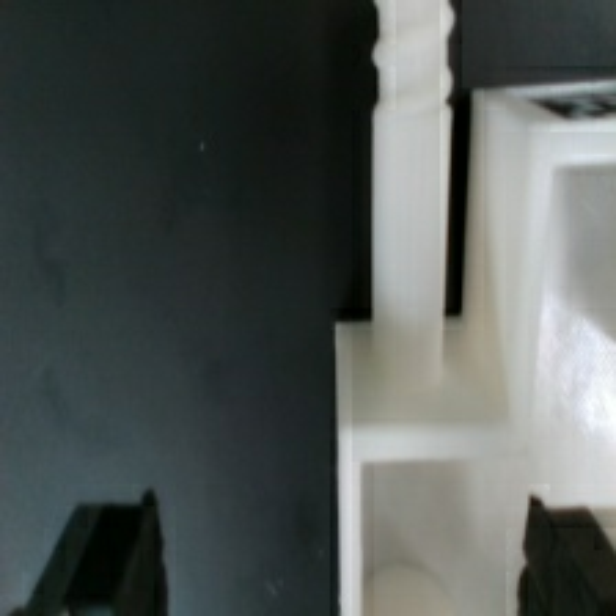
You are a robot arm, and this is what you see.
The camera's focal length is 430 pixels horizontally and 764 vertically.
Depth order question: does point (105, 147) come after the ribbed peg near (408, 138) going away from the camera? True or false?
true
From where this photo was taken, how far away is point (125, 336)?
about 0.111 m
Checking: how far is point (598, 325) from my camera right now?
about 0.107 m
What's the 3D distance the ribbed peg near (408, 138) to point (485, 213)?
about 0.022 m
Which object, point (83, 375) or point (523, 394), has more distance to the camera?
point (83, 375)
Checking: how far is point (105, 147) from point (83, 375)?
about 0.035 m
